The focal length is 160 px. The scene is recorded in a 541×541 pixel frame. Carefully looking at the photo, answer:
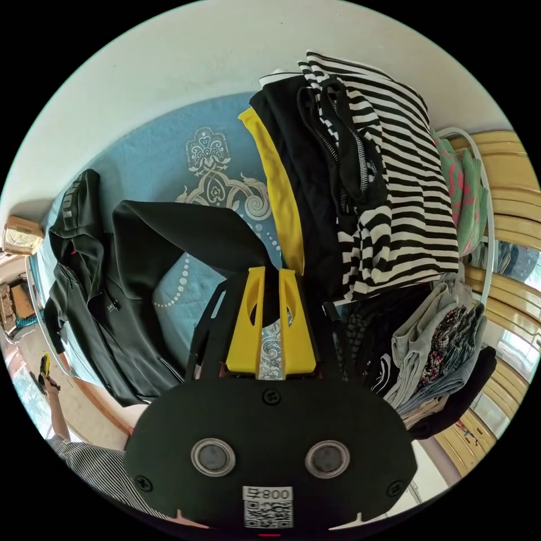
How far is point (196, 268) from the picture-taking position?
0.27 meters

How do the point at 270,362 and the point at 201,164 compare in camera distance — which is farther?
the point at 270,362

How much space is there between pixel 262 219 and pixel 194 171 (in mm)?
159

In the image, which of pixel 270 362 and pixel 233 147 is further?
pixel 270 362

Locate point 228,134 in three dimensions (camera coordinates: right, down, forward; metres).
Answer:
(-0.080, -0.258, 0.218)

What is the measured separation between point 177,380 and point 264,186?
49.0cm

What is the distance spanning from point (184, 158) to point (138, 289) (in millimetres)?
277

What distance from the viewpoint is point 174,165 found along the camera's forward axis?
22.3cm

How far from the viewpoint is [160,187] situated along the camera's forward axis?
0.23 metres

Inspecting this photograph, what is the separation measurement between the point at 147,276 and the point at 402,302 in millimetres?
491

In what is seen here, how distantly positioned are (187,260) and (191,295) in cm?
6.7

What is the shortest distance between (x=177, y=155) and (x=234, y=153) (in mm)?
114

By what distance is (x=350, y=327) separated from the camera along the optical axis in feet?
0.96

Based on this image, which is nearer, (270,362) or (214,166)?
(214,166)

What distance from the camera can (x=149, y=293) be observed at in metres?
0.28

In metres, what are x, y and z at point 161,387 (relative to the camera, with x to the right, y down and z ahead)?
(-0.323, 0.332, 0.323)

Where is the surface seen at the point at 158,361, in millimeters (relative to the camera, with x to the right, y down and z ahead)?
(-287, 220, 304)

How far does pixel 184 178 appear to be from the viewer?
232mm

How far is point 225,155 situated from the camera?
22.9 cm

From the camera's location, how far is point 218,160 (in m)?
0.23

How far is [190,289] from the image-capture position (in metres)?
0.28
